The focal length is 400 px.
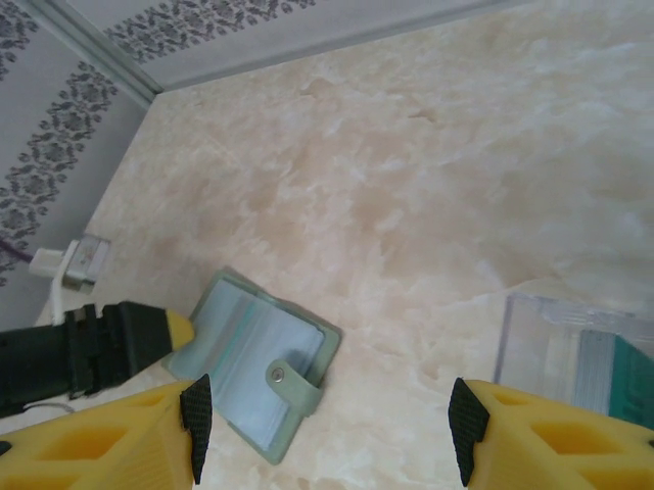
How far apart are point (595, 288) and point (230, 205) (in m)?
0.346

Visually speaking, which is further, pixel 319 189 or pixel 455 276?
pixel 319 189

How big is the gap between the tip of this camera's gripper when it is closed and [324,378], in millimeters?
213

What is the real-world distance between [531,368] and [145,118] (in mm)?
669

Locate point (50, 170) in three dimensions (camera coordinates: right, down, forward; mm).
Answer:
(-435, -124, 626)

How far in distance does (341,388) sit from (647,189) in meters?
0.232

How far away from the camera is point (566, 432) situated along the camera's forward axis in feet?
0.229

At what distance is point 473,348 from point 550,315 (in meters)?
0.049

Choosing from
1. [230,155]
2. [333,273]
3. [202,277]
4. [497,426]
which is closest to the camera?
[497,426]

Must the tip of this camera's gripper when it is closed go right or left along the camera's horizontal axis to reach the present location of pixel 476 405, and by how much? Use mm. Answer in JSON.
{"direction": "right", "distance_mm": 29}

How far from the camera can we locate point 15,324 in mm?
603

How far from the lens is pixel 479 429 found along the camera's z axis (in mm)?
77

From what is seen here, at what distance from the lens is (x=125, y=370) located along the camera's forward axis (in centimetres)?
30.5

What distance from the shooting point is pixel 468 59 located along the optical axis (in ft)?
1.167

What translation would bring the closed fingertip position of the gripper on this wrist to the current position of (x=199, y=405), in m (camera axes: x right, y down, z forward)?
(-0.028, -0.001, -0.006)

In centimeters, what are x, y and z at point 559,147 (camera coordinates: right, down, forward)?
(16.2, -7.1, 27.8)

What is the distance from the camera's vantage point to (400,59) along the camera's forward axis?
401mm

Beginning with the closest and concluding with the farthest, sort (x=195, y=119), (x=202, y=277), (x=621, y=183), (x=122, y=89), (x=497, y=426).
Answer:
(x=497, y=426)
(x=621, y=183)
(x=202, y=277)
(x=195, y=119)
(x=122, y=89)

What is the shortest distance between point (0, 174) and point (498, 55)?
0.665 meters

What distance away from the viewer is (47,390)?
0.947 ft

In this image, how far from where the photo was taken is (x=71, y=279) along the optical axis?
0.325m

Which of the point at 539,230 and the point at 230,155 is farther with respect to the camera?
the point at 230,155

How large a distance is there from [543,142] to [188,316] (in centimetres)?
34.8

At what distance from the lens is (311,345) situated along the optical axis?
0.313 meters

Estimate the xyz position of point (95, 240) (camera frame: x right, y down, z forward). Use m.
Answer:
(-0.201, -0.008, 0.346)

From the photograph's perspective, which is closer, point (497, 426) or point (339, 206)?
point (497, 426)

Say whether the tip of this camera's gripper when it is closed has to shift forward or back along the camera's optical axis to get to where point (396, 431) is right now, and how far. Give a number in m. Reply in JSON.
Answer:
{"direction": "forward", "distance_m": 0.162}
